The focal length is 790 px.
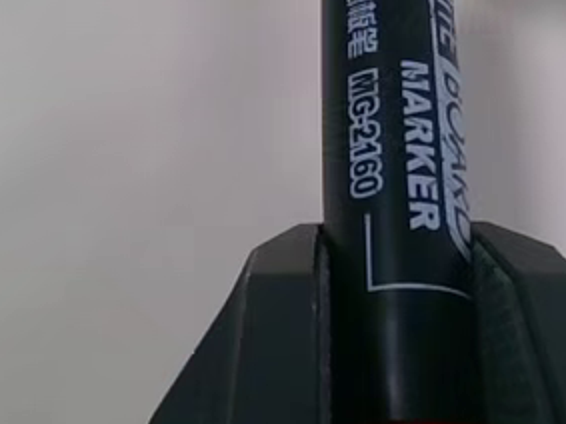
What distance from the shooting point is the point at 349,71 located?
0.095 m

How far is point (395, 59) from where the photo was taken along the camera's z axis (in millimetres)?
94

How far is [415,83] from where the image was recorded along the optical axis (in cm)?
9.3

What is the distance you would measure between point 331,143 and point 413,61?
1.4 cm

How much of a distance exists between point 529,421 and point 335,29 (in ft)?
0.180

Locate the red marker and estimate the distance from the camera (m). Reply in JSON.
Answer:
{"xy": [397, 95], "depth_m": 0.092}

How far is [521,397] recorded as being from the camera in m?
0.067

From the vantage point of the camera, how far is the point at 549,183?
5.68 inches

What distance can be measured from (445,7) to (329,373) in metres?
0.052

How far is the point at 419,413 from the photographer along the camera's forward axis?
0.258ft

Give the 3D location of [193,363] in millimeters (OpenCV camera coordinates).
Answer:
(-8, 13, 69)

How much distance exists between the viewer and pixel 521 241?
0.084 m

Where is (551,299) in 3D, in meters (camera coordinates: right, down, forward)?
(0.024, 0.008, 0.071)

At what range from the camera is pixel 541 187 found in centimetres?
14.4
